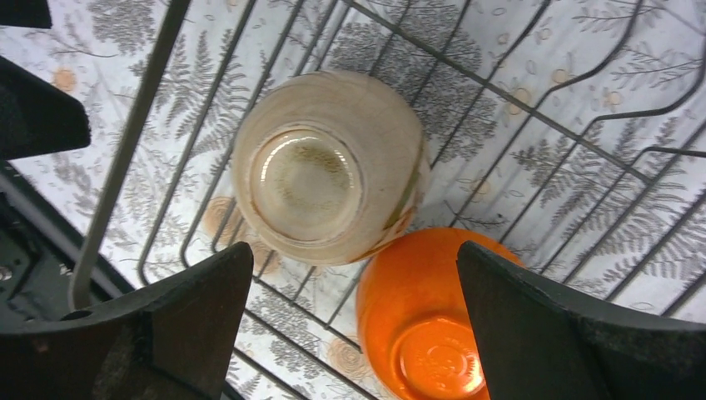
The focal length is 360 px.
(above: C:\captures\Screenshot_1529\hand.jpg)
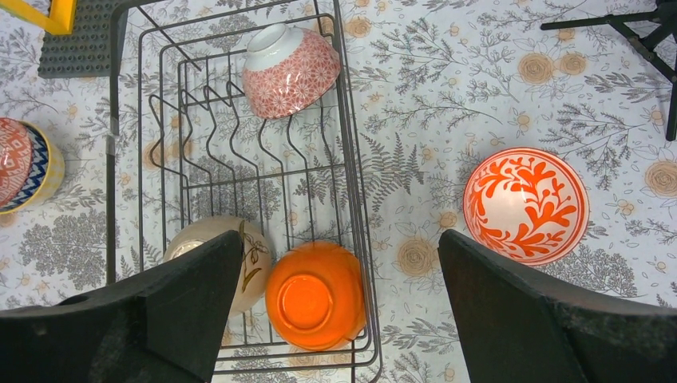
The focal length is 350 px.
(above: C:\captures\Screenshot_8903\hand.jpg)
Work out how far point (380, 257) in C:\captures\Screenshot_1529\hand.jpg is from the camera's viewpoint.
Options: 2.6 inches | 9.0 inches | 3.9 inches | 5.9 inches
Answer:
9.0 inches
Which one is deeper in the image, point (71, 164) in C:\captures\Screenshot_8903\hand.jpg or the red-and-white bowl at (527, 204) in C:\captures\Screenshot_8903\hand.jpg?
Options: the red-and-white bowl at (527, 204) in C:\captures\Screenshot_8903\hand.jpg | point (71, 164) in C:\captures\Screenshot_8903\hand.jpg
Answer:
point (71, 164) in C:\captures\Screenshot_8903\hand.jpg
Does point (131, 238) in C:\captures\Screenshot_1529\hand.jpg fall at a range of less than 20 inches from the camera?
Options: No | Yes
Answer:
Yes
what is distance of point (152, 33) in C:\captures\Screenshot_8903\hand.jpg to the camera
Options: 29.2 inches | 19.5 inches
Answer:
19.5 inches
